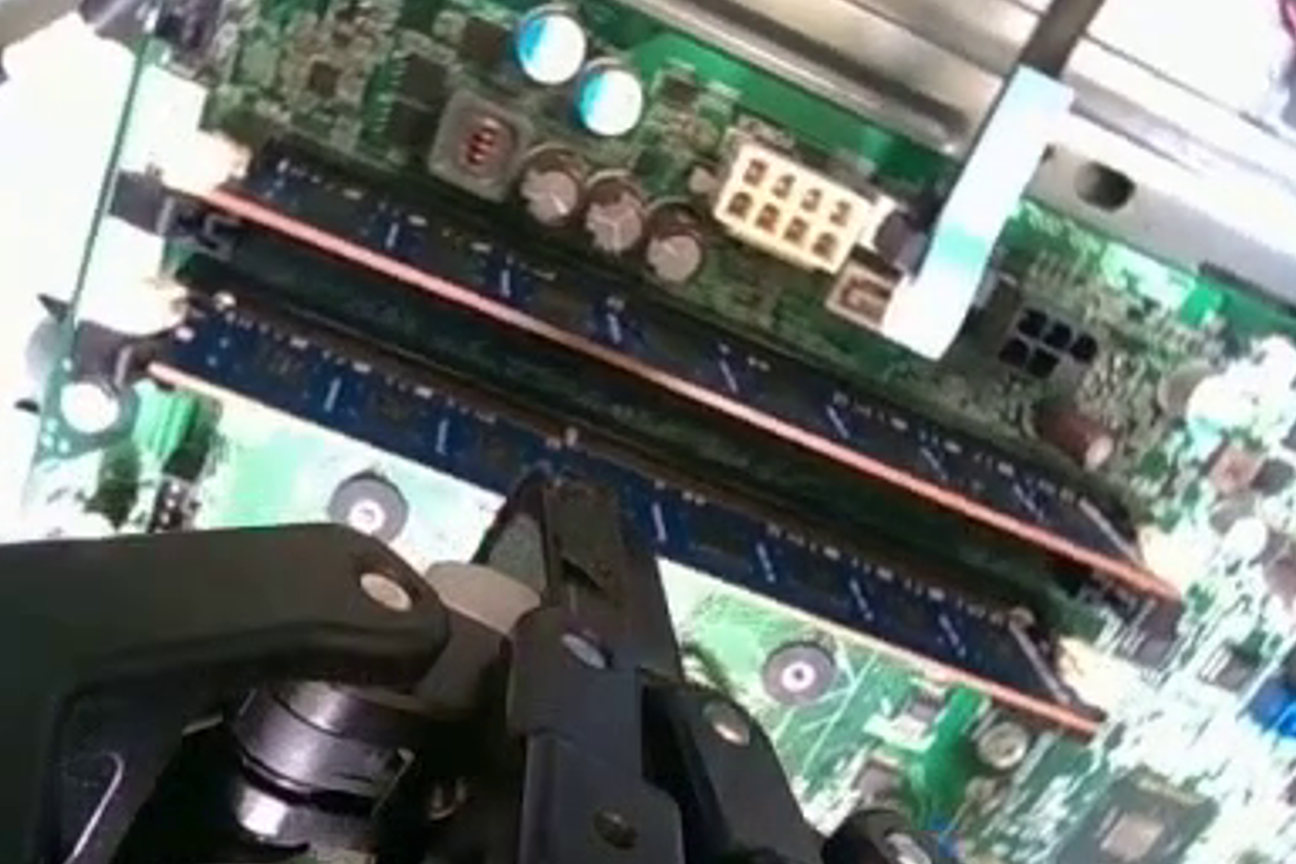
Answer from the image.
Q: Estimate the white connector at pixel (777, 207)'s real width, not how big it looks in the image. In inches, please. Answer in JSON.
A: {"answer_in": 0.4}
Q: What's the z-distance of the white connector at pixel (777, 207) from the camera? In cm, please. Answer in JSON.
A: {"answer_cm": 17.6}
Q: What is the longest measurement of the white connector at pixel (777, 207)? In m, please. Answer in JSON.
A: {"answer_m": 0.020}
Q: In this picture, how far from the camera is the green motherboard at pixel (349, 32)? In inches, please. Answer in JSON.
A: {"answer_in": 6.7}
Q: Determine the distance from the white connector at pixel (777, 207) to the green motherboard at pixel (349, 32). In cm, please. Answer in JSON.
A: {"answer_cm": 6.0}
